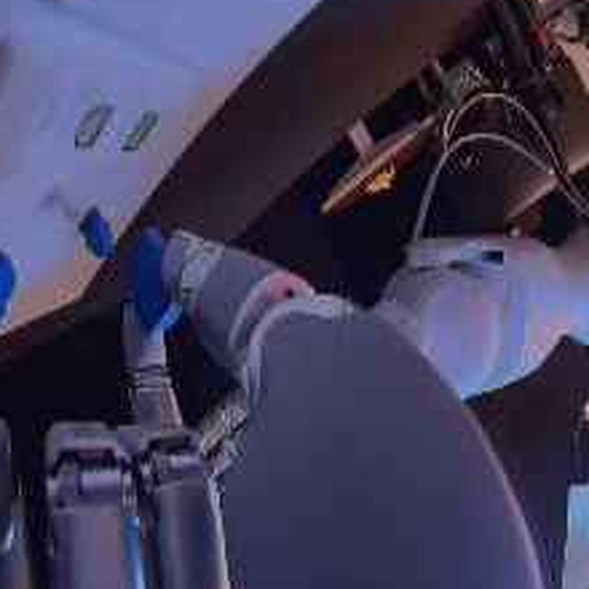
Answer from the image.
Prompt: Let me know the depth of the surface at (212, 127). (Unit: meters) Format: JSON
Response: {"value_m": 0.270}

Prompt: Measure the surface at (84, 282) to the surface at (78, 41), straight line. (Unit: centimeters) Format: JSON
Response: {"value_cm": 24.8}

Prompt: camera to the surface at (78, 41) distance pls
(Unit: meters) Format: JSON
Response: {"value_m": 0.111}

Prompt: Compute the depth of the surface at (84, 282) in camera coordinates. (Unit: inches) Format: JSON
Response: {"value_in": 12.4}

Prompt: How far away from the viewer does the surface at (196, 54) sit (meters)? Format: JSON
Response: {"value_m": 0.175}

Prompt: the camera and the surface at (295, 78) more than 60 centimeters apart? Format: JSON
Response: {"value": false}

